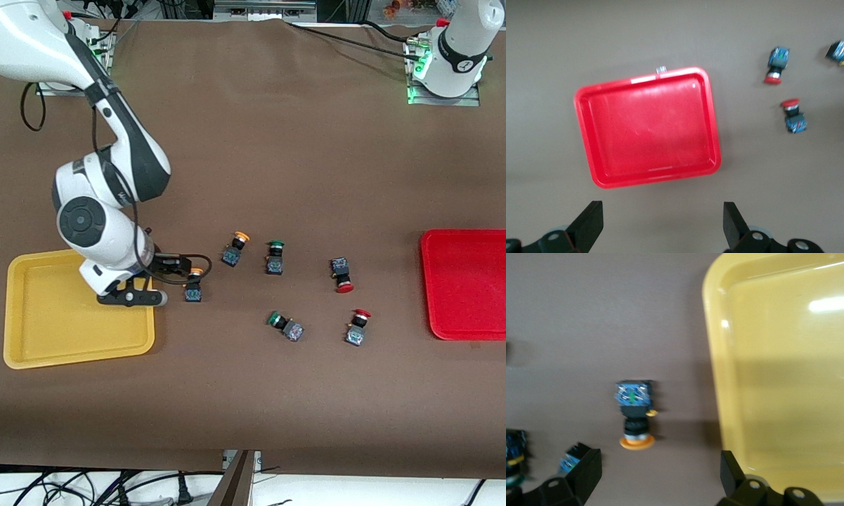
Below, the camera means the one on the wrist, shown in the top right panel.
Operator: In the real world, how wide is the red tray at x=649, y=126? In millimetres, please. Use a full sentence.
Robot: The red tray at x=649, y=126 has a width of 330 mm.
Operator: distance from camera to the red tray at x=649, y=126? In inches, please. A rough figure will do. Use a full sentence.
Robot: The red tray at x=649, y=126 sits 21 in from the camera.
